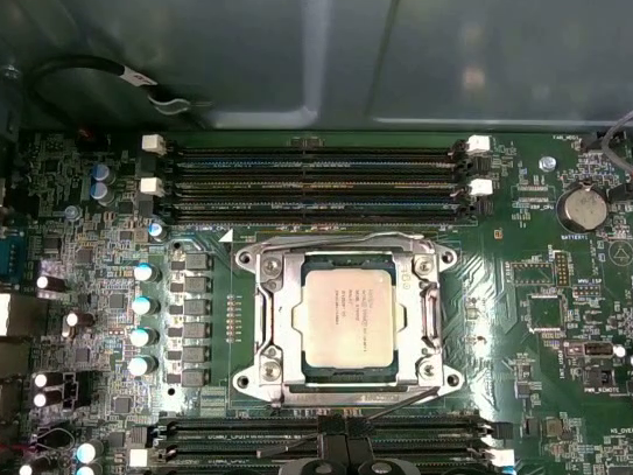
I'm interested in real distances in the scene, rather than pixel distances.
The direct distance between pixel 113,263 and pixel 133,266 works out to 1 centimeter.
Relative to the camera, pixel 326,53 sits at a depth of 17 centimeters.
Pixel 124,215 and pixel 241,89 sit about 8 centimeters from each other.
The distance from pixel 388,288 to pixel 326,53 is 10 centimeters.
Relative to the camera, pixel 113,263 sits at a depth of 21 centimeters.
In camera coordinates, pixel 241,89 has a depth of 20 centimeters.
